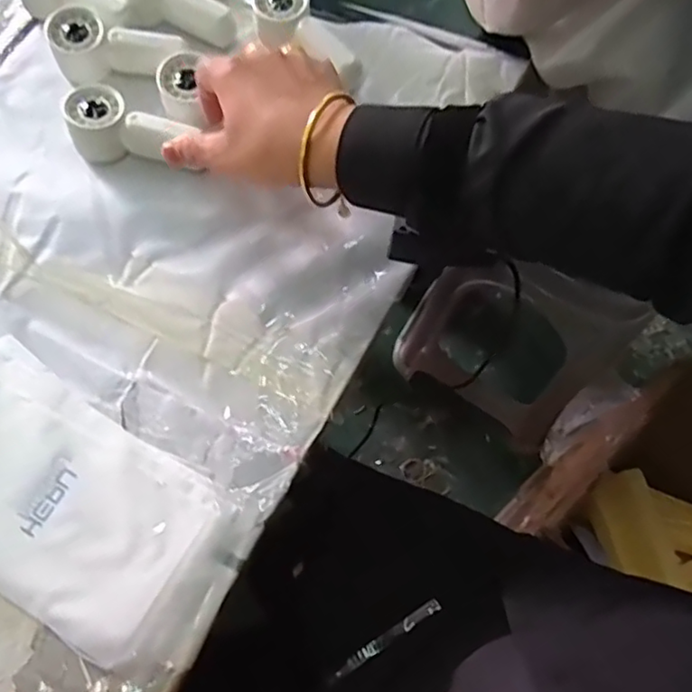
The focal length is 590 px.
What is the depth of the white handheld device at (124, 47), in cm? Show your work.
Edge pixels: (52, 56), (184, 41)
Actual size ≈ 10.8 cm
Size in the image = √((184 − 52)² + (56 − 41)²) = 133 px
Depth = focal length × actual size ÷ size in the image = 590 × 10.8 ÷ 133 = 47.9 cm
